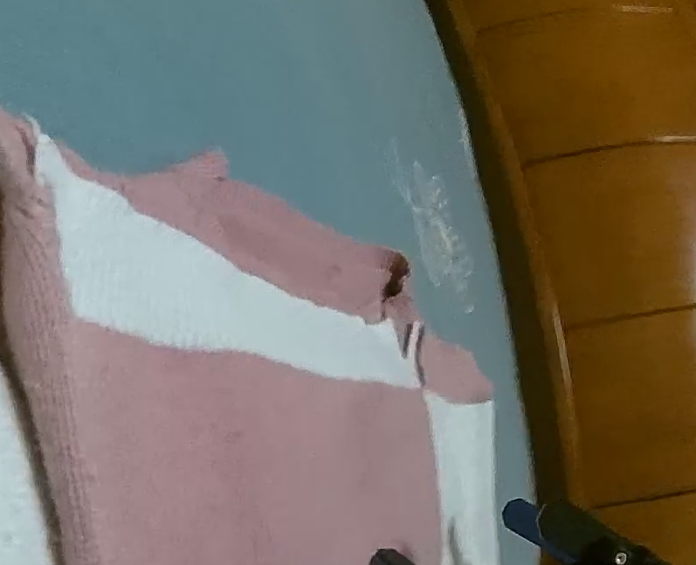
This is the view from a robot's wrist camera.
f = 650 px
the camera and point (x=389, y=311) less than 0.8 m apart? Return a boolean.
true
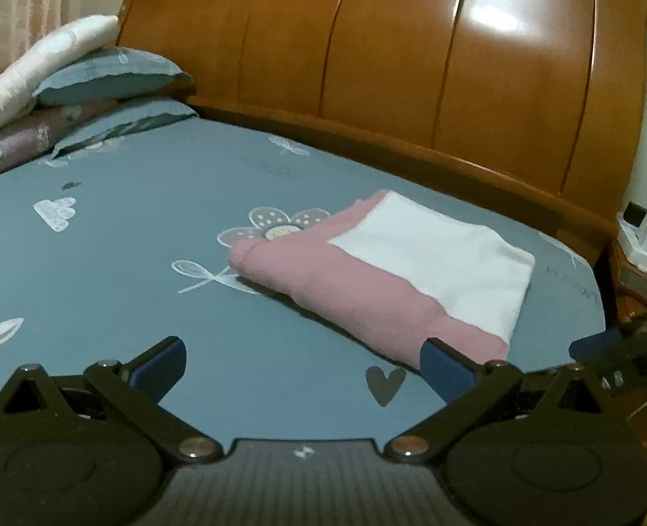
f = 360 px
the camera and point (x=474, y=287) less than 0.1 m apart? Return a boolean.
false
